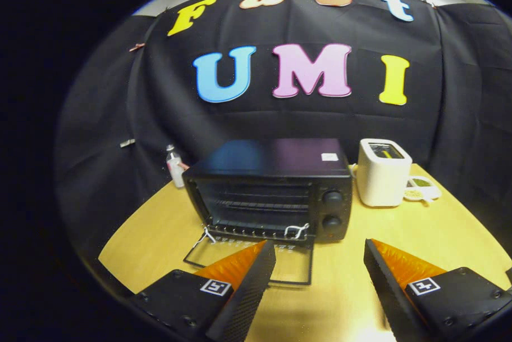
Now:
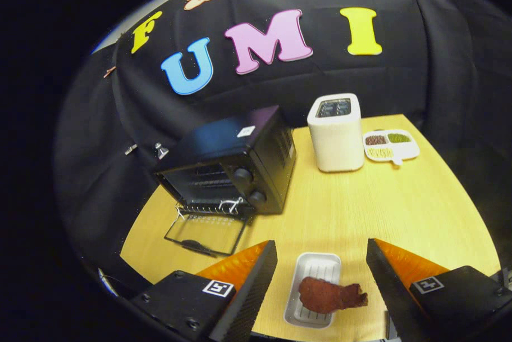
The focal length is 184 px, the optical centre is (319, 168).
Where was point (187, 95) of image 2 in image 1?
[212, 103]
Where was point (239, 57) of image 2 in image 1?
[280, 78]
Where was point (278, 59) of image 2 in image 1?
[317, 92]
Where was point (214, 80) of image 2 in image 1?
[246, 95]
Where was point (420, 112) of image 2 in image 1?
[423, 163]
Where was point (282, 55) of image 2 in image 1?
[322, 89]
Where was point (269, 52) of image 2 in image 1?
[311, 82]
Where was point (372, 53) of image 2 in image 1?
[398, 103]
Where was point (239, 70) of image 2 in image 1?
[276, 93]
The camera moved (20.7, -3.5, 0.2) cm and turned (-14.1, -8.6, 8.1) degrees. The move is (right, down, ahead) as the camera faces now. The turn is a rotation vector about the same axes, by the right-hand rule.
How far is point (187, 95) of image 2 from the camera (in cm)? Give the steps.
Match in image 1: (212, 103)
Lens distortion: too large to triangulate
Depth by eye ≈ 68.6 cm
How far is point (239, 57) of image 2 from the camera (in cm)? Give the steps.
Match in image 1: (280, 78)
Lens distortion: too large to triangulate
Depth by eye ≈ 61.2 cm
